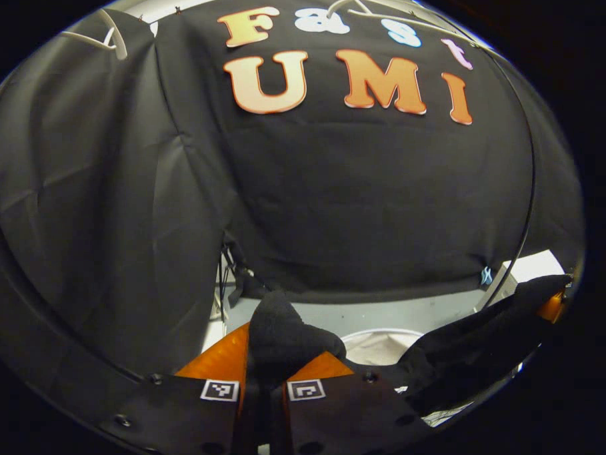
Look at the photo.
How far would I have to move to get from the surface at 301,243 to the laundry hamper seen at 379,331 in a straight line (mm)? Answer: That's roughly 542 mm.
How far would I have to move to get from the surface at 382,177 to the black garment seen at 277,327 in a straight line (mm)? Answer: That's roughly 802 mm.
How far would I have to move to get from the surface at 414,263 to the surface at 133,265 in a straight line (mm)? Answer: That's roughly 1137 mm.
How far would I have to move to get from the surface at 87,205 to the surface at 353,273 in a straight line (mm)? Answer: That's roughly 1081 mm.
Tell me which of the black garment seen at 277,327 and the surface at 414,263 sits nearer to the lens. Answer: I'd say the black garment seen at 277,327.
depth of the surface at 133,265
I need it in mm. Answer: I'd say 525 mm.
